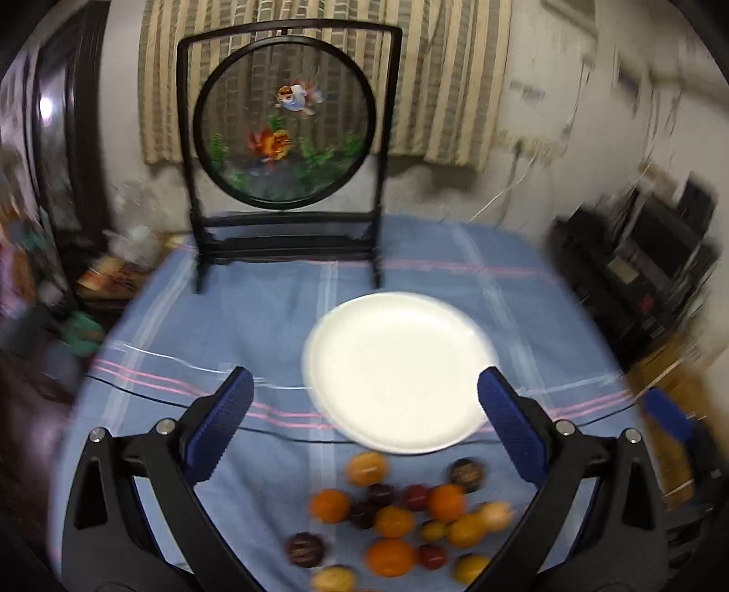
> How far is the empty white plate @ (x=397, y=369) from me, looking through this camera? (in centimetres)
36.6
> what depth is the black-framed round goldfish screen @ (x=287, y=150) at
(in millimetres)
398
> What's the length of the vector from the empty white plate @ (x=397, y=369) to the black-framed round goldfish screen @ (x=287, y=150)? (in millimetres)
371
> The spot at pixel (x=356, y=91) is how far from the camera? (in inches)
13.7
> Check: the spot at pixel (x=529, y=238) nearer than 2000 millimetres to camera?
yes
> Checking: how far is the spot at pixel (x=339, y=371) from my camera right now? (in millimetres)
354
